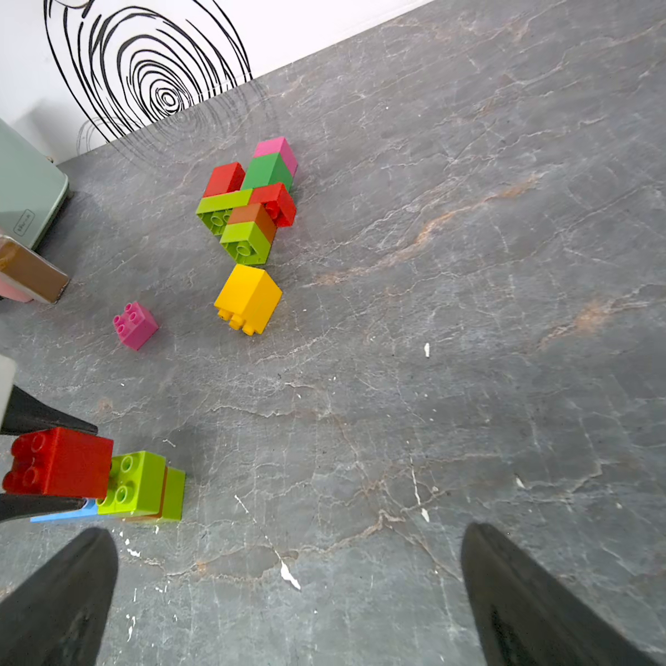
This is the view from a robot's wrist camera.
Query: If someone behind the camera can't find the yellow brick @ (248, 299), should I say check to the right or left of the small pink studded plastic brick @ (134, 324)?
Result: right
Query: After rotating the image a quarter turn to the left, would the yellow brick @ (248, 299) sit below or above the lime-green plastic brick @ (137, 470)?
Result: above
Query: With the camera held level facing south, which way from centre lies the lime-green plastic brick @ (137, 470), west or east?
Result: east
